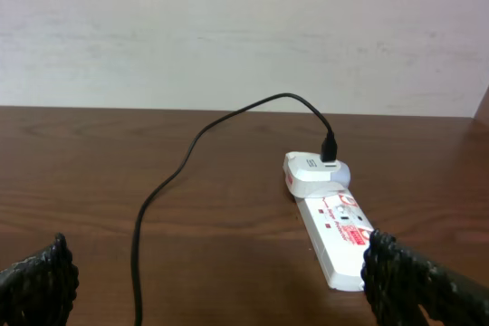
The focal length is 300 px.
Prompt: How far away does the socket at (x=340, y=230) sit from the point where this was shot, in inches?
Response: 11.7 in

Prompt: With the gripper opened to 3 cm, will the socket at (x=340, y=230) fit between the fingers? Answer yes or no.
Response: No

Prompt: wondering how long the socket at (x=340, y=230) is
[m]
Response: 0.105 m

